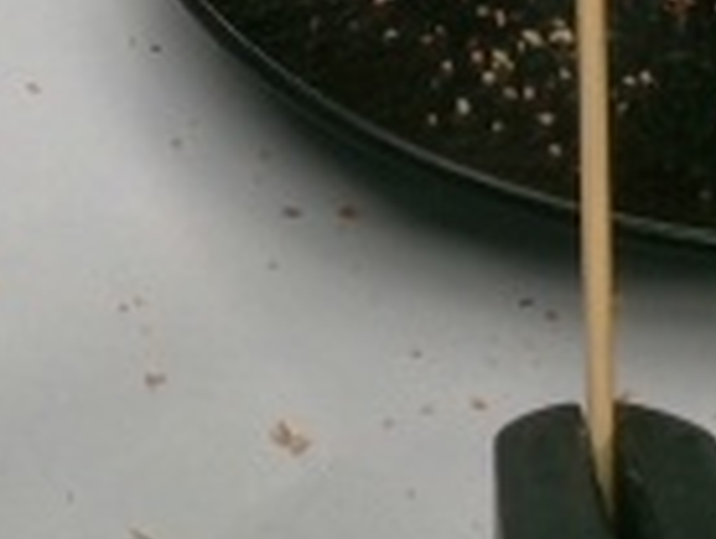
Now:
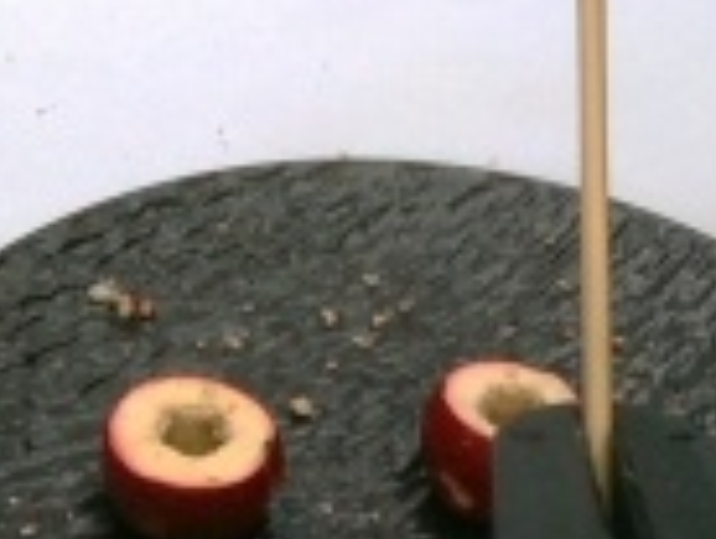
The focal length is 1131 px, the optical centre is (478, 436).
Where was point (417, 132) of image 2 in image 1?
out of view
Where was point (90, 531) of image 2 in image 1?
out of view
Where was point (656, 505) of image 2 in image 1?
on the gripper
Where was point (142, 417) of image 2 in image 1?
out of view
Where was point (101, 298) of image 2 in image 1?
out of view
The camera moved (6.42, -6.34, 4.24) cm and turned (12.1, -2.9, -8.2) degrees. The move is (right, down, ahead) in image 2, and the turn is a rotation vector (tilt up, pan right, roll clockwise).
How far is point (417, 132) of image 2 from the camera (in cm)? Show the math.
Match in image 1: out of view, so can't triangulate
Depth ≈ 32.1 cm
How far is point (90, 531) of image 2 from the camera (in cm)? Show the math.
Match in image 1: out of view, so can't triangulate
Depth ≈ 18.4 cm
